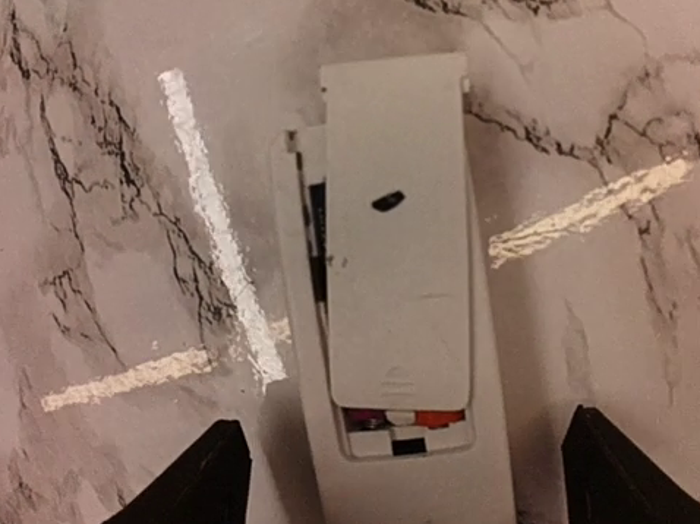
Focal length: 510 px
Gripper pointing at the white cover at pixel (x=396, y=239) with under 2 centimeters of offset from its axis? No.
Estimate the sideways and vertical offset of the batteries at pixel (x=431, y=419) from the gripper's line of sight. Right 0.4 centimeters, up 1.6 centimeters.
Quick one: fingertip distance to the remote at pixel (x=409, y=495)? 1.6 centimeters.
